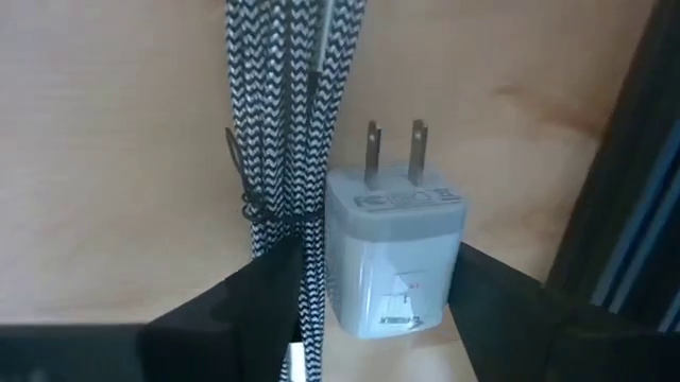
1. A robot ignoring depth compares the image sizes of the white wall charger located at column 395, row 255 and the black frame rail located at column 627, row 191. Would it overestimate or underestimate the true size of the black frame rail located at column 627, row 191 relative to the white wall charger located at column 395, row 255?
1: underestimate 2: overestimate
1
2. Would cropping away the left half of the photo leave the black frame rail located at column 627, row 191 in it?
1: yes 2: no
1
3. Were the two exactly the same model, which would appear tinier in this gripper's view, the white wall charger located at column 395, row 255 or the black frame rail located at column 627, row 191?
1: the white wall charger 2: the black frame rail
2
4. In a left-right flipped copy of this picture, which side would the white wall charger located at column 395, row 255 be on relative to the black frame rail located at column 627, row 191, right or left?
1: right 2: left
1
